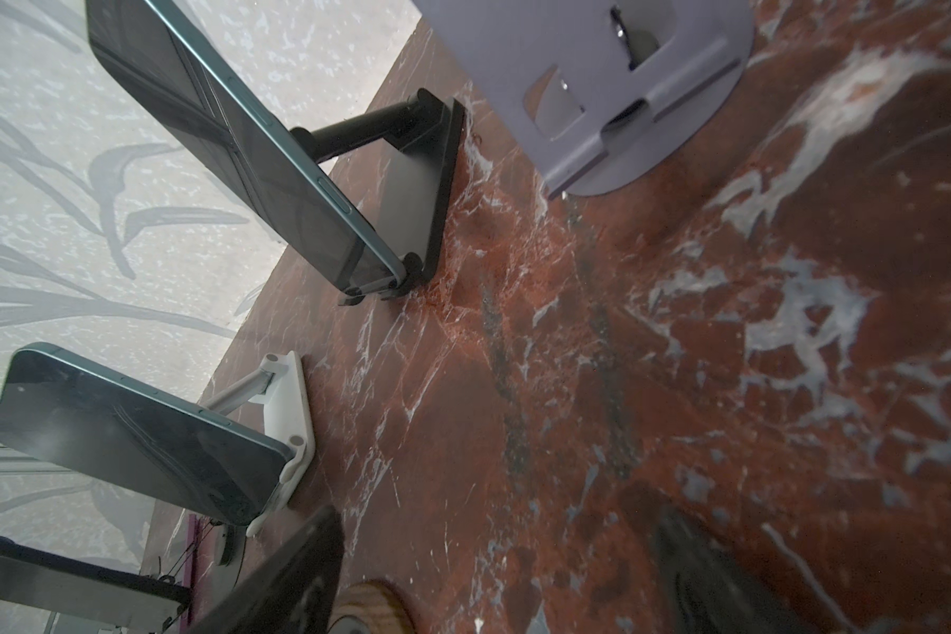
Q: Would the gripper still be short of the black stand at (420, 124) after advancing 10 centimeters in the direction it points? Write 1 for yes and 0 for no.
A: 1
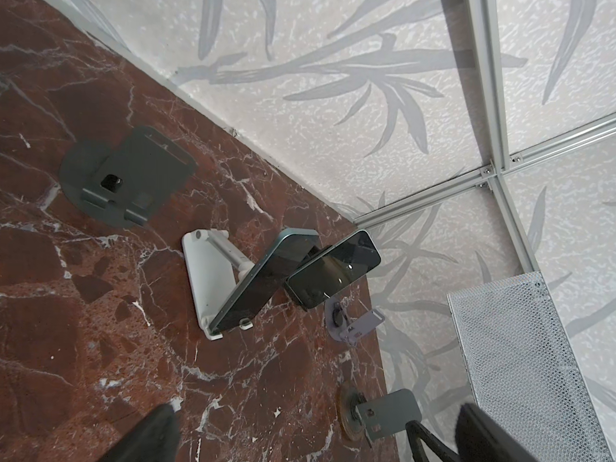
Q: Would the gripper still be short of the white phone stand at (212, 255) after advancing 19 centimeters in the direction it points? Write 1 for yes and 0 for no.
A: 1
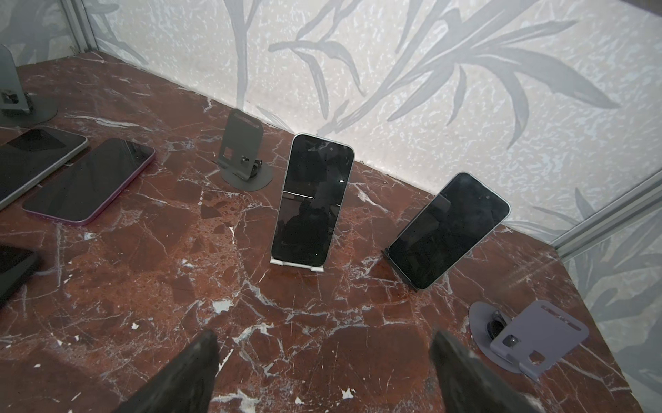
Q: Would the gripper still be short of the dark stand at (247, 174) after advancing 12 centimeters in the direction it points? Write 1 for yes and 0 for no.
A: 1
